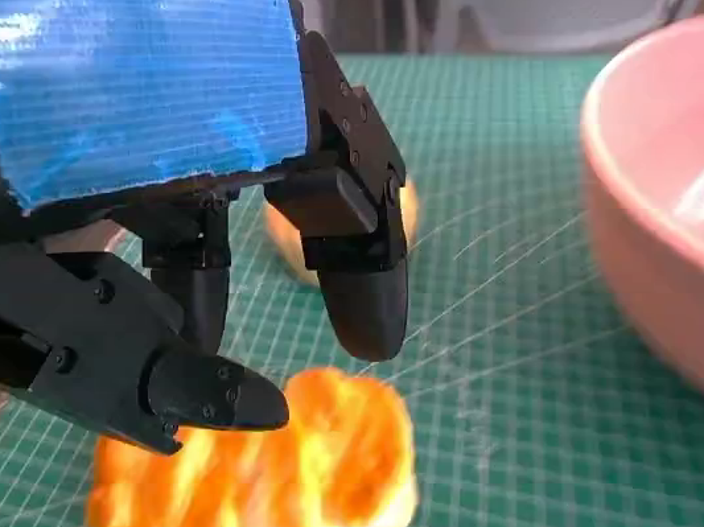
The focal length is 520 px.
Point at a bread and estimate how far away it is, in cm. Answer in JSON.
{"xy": [318, 491], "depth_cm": 16.2}
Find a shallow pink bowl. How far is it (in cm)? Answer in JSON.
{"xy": [655, 106], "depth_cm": 22.6}
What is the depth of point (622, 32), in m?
0.942
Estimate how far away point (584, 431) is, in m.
0.201
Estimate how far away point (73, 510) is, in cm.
20.3
